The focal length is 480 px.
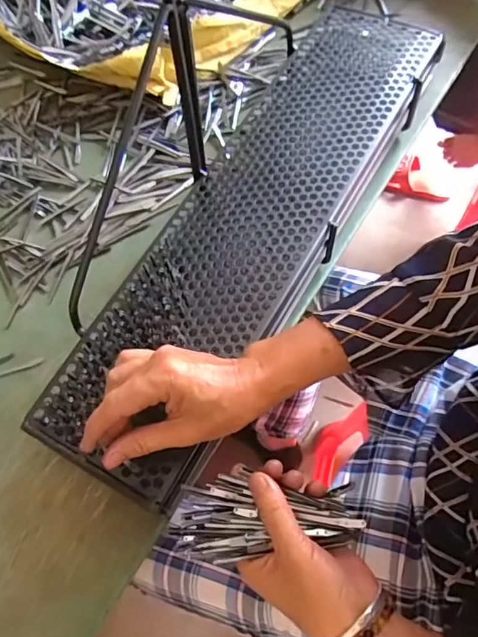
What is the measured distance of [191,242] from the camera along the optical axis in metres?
0.467

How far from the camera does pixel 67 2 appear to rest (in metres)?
0.704

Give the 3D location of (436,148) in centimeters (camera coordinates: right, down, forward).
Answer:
(52.1, -44.2, 135.7)

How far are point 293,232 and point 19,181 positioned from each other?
36.9cm

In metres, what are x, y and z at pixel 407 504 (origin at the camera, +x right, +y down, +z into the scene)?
(0.153, 0.171, 0.432)

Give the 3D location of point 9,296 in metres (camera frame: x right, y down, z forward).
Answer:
(-0.257, -0.022, 0.540)

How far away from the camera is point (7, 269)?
0.558m

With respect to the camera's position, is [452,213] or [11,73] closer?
[11,73]

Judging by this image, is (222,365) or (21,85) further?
(21,85)

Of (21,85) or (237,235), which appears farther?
(21,85)

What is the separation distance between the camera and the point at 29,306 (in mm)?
533

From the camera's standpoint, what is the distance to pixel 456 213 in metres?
1.348

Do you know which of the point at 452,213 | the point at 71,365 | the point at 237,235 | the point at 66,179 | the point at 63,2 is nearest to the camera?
the point at 71,365

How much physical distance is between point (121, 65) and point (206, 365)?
474 mm

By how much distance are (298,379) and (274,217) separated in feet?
0.646

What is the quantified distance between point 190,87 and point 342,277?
0.292 m

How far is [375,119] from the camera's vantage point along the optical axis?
0.540 metres

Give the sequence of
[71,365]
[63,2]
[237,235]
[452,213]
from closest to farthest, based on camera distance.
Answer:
[71,365], [237,235], [63,2], [452,213]

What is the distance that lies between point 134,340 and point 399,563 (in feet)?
0.991

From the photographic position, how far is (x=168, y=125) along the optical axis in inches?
25.57

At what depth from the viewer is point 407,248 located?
52.17 inches

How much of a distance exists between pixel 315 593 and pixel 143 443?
147mm

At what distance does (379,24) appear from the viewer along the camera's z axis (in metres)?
0.623
